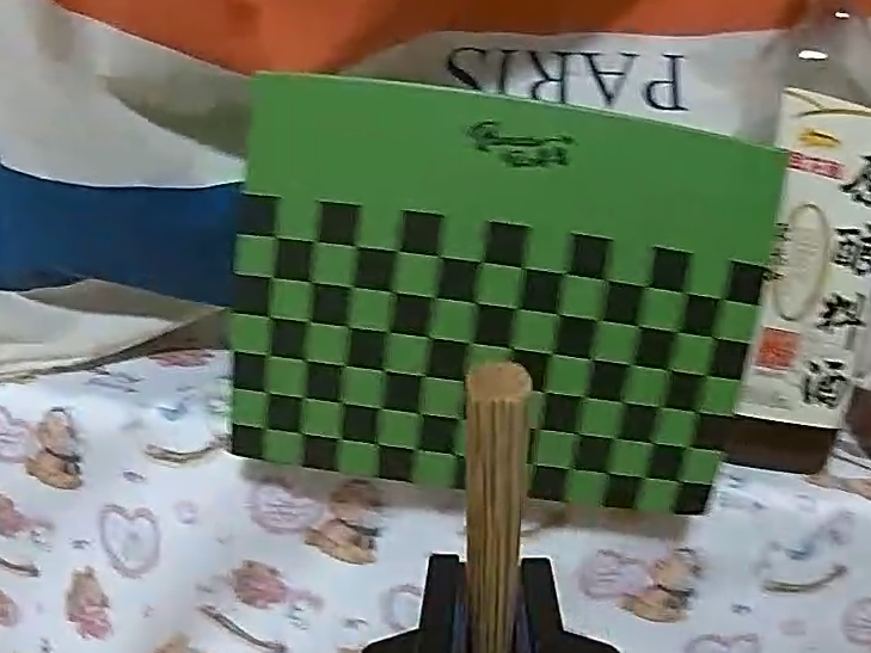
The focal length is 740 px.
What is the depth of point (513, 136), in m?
0.212
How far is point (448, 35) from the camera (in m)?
0.313
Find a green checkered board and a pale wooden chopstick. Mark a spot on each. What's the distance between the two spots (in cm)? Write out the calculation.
Green checkered board: at (399, 251), depth ≈ 22.4 cm
Pale wooden chopstick: at (485, 559), depth ≈ 10.2 cm
Offset across the image ≈ 7.2 cm
Depth offset = 22.4 − 10.2 = 12.2 cm
Total distance = √(offset across the image² + depth offset²) = √(7.2² + 12.2²) = 14.2 cm
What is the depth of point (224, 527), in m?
0.275
